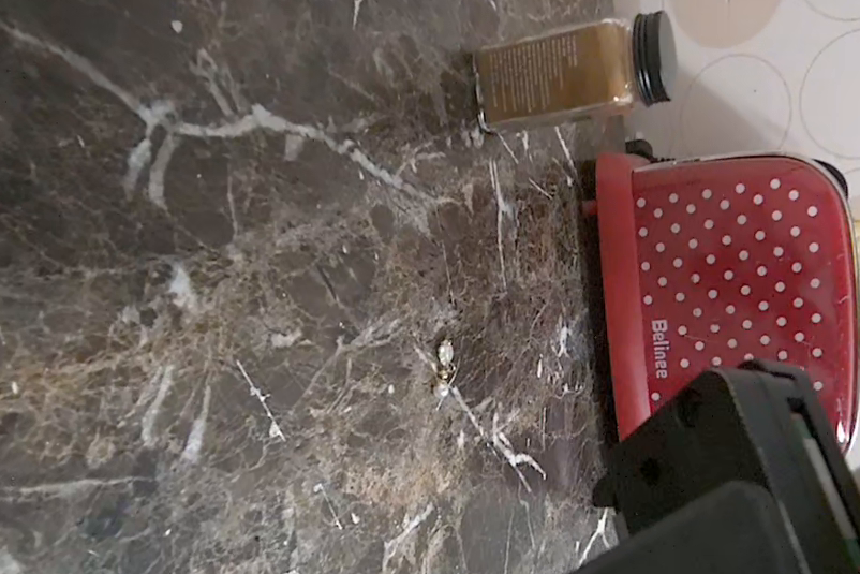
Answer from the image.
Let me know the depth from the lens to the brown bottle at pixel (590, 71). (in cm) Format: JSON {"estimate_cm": 37.6}
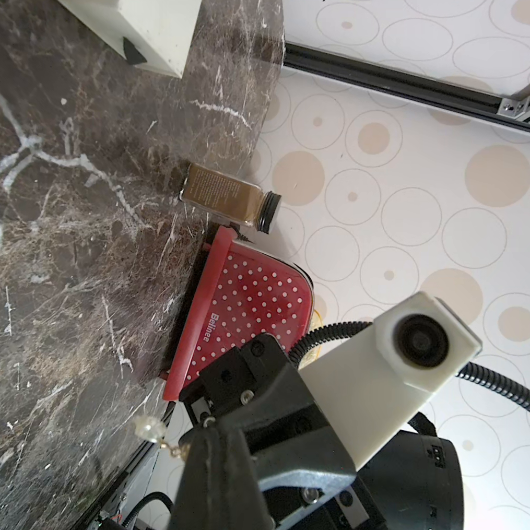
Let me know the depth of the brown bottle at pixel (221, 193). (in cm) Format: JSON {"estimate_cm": 37.6}
